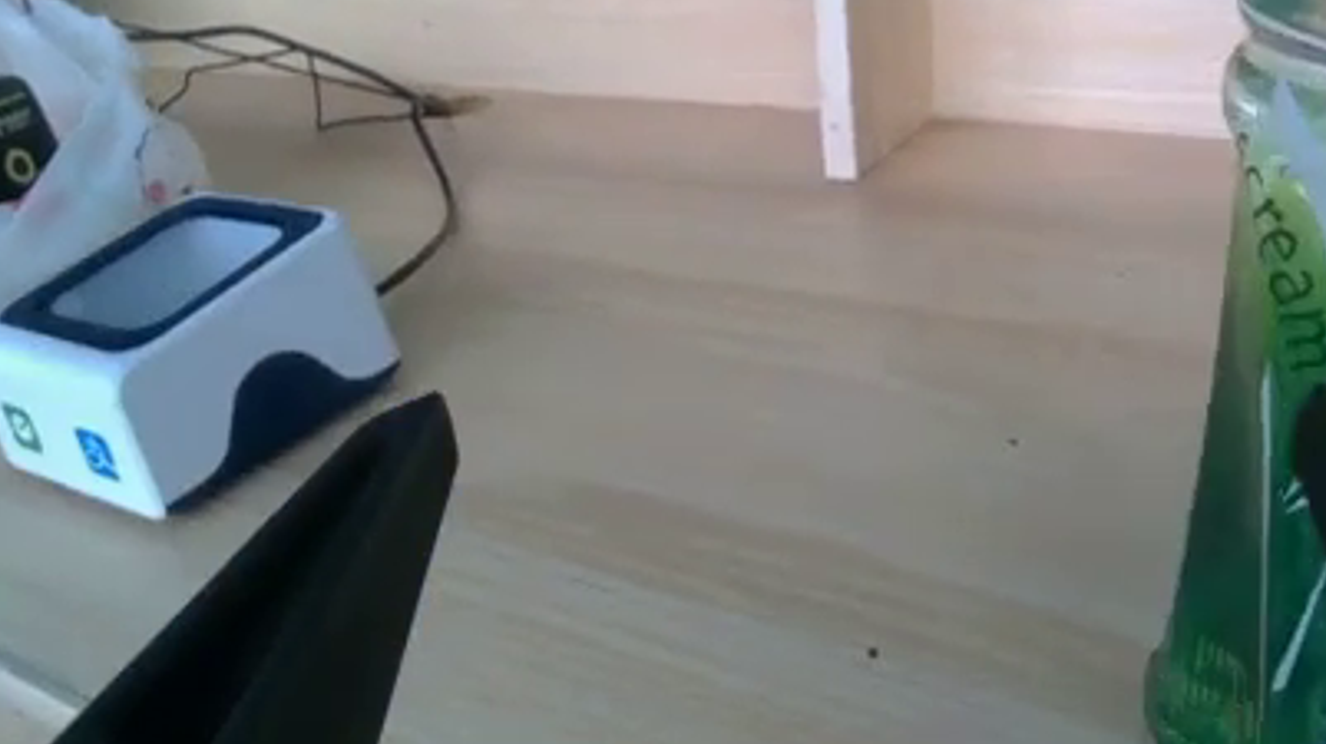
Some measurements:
In reality, the white scanner is 141 millimetres wide.
In this image, the depth of the white scanner is roughly 346 millimetres.
